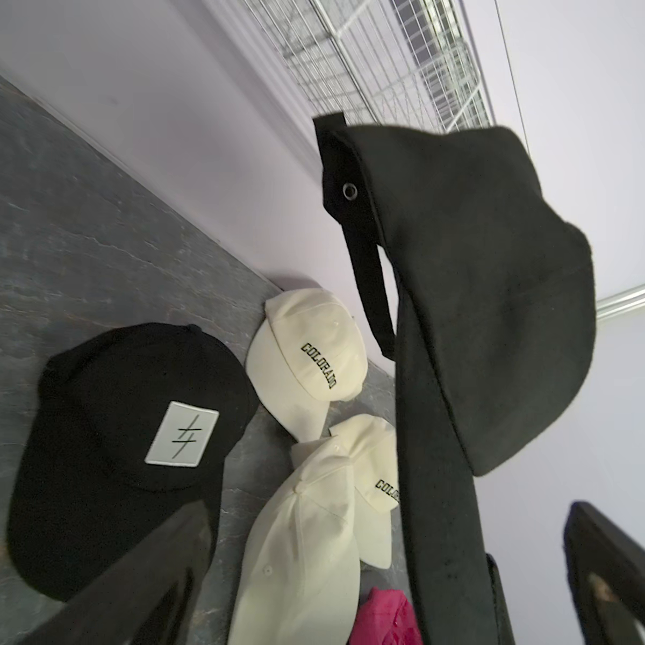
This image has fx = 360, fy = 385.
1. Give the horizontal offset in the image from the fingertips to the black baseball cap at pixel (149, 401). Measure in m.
left: 0.185 m
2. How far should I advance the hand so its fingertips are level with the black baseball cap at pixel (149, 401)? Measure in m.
0.172 m
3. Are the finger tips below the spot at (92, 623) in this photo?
no
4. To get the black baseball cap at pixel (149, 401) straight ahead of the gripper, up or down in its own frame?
down
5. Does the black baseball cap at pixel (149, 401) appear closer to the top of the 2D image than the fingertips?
yes
